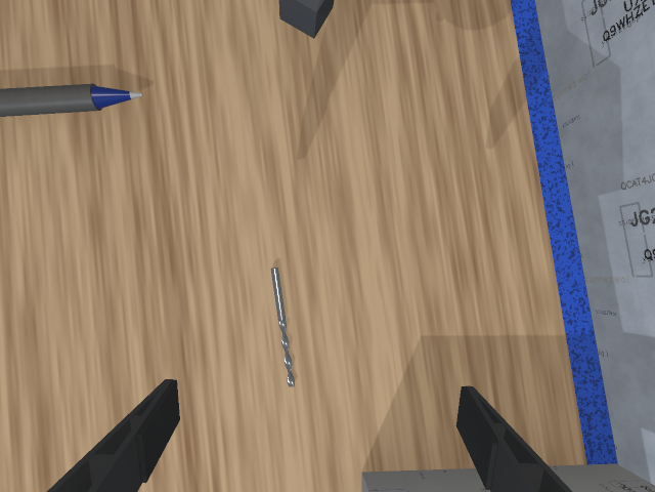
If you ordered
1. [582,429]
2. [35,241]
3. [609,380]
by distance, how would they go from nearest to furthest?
[35,241] → [582,429] → [609,380]

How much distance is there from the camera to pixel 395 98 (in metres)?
0.253

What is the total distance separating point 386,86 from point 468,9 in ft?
0.263

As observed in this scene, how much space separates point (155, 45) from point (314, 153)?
11.9cm

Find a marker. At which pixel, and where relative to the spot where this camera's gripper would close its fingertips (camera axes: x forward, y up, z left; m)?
[59,99], offset (0.078, 0.139, 0.148)

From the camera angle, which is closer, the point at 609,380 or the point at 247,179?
the point at 247,179

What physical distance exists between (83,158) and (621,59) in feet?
2.236

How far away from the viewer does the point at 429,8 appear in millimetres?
261

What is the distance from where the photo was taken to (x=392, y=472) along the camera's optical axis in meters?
0.232

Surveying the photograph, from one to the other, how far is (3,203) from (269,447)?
0.689 feet

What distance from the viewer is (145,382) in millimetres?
226

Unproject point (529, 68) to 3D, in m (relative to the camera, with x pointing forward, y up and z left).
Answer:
(0.264, 0.120, -0.137)

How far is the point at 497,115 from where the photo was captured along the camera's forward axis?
0.259 m

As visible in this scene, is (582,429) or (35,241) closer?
(35,241)

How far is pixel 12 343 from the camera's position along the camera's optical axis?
221 mm

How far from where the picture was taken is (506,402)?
24.4 centimetres

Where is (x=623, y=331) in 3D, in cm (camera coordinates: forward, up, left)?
(60.9, -13.3, -46.3)

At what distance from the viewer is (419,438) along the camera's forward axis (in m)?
0.237
